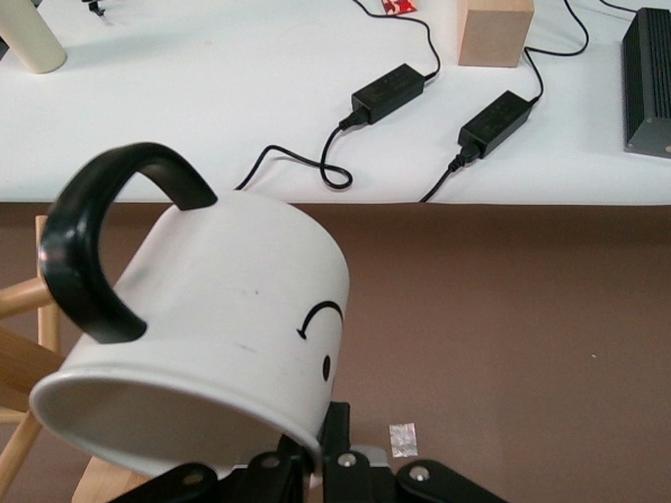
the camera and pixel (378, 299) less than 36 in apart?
Yes
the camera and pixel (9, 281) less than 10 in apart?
No
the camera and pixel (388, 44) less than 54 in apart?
Yes
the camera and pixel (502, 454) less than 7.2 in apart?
No
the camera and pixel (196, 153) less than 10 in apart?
No
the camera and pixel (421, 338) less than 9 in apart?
No
